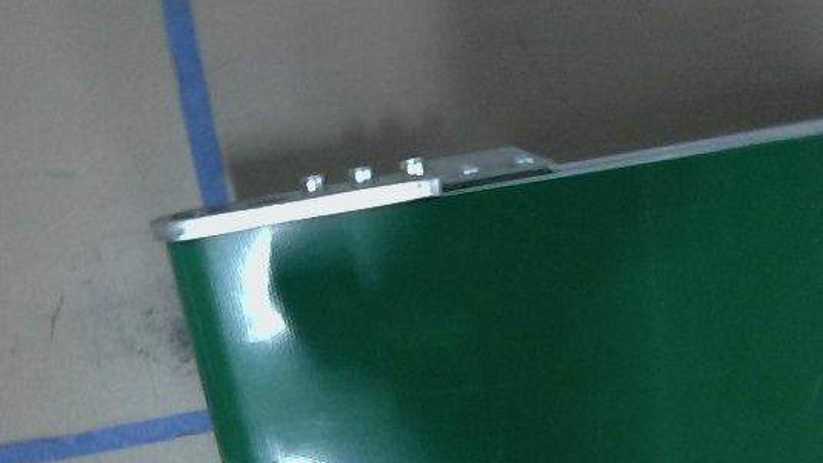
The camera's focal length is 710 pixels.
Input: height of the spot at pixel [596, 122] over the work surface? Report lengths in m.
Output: 0.00 m
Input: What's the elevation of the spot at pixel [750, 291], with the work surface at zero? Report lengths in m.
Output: 0.07 m
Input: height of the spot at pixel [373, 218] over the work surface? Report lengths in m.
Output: 0.08 m
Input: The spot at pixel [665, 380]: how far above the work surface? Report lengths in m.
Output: 0.07 m
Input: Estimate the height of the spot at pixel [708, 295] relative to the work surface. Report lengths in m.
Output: 0.07 m
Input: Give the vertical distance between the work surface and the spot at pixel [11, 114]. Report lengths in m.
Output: 0.00 m
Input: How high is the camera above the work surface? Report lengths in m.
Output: 0.27 m
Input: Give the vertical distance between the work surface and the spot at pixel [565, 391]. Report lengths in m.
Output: 0.07 m
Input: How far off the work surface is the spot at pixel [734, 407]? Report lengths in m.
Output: 0.07 m
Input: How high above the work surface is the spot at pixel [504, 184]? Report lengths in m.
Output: 0.07 m
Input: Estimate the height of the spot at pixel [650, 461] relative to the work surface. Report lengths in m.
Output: 0.07 m
